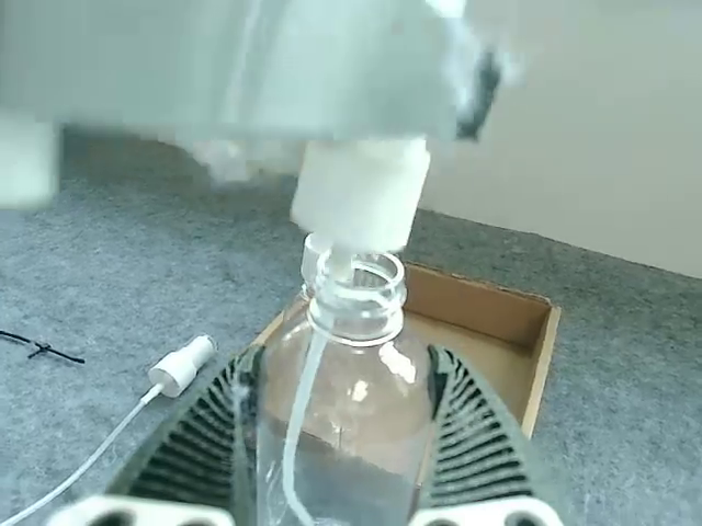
Estimate the camera's range to the surface at column 181, row 459. (in cm)
8
How much farther off is the surface at column 666, row 182 than the surface at column 256, row 399? (in cm)
29
How far does the surface at column 629, row 506 lie from the point of view of this shot? (in cm)
25
The surface at column 70, row 179 is how far from the camera? (in cm)
55
Which lies at a shorter distance from the camera: the surface at column 343, row 201 or the surface at column 521, row 43?
surface at column 343, row 201
